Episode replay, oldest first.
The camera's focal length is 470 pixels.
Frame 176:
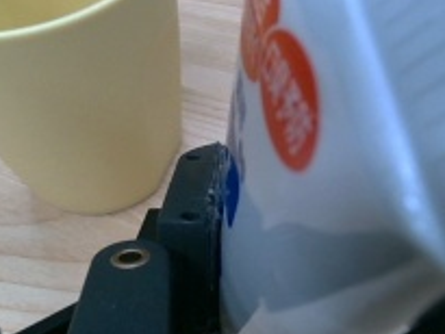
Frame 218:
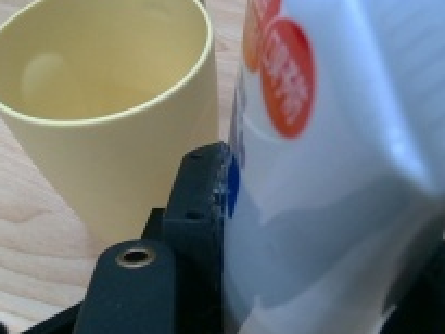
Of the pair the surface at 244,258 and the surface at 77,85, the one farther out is the surface at 77,85.
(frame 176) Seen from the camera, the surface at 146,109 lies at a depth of sixteen centimetres.
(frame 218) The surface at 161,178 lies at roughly nineteen centimetres from the camera.
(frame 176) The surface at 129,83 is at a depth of fifteen centimetres.
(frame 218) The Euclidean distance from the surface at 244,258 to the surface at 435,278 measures three centimetres.
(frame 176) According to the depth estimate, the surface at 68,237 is twenty centimetres from the camera.
